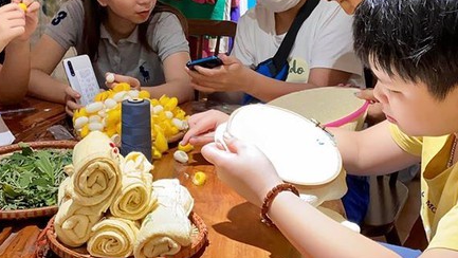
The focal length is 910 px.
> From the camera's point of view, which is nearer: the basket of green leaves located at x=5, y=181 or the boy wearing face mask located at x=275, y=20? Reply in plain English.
The basket of green leaves, by the look of it.
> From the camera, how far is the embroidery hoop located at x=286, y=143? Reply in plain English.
Approximately 186 cm.
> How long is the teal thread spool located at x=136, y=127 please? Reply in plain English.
Roughly 12 cm.
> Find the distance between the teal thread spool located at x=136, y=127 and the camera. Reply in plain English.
Close to 202 cm.
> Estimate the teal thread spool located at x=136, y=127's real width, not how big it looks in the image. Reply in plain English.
6 cm
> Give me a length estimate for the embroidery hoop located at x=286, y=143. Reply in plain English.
It measures roughly 25 cm.
